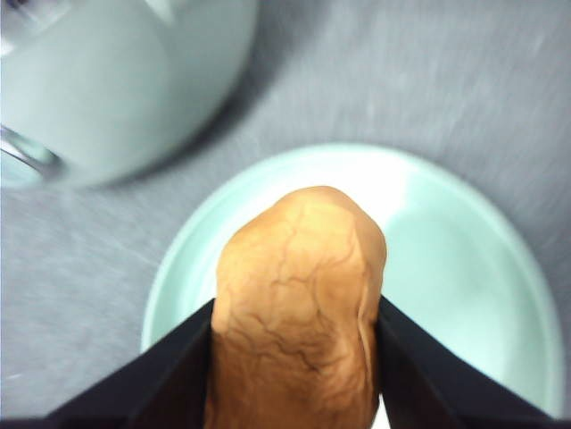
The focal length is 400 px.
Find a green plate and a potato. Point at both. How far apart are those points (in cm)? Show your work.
Green plate: at (462, 274), depth ≈ 21.0 cm
Potato: at (300, 272), depth ≈ 9.5 cm
Gap in the image plane ≈ 8.8 cm
Depth gap = 21.0 - 9.5 = 11.5 cm
Straight-line distance = √(gap in the image plane² + depth gap²) = √(8.8² + 11.5²) = 14.5 cm
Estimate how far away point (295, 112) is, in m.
0.272
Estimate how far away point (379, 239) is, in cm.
10.3
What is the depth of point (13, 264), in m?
0.291
